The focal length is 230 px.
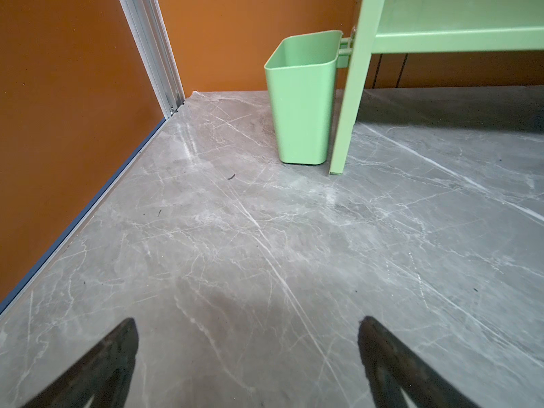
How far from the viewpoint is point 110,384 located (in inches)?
2.85

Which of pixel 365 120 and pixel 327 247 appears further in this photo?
pixel 365 120

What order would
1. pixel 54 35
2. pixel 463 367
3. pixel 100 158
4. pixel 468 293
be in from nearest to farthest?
pixel 463 367 < pixel 468 293 < pixel 54 35 < pixel 100 158

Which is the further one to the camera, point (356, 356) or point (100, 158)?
point (100, 158)

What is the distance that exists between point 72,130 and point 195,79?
0.794ft

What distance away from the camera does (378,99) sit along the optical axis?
1.190ft

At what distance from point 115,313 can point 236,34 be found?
0.408m

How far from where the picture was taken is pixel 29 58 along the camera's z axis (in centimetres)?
21.3

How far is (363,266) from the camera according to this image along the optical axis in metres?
0.190

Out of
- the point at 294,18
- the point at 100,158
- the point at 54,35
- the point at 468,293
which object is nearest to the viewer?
the point at 468,293

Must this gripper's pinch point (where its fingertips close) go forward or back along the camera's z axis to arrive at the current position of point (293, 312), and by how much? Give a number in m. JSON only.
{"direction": "forward", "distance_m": 0.074}

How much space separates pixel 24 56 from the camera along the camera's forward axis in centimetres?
20.9

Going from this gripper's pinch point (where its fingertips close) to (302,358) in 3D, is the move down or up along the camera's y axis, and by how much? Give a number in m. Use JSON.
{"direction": "down", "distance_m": 0.043}

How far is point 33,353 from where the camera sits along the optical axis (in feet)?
0.498

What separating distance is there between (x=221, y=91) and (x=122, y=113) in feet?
0.606

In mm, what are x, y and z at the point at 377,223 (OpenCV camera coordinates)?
(93, 16, 216)

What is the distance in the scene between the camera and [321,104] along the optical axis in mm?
205

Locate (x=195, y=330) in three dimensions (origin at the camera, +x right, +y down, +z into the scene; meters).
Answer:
(-0.056, 0.086, 0.161)

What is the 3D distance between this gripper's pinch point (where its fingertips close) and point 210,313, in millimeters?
87

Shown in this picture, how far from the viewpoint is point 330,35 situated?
0.776 feet

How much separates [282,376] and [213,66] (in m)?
0.447

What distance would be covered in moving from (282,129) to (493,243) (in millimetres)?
195

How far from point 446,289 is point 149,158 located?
1.105ft

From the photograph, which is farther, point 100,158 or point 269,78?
point 100,158

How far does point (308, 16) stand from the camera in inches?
13.71

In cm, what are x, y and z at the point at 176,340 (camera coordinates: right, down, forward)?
(-6.8, 9.1, 15.7)

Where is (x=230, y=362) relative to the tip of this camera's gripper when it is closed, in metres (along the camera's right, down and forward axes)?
(-0.017, 0.048, 0.054)
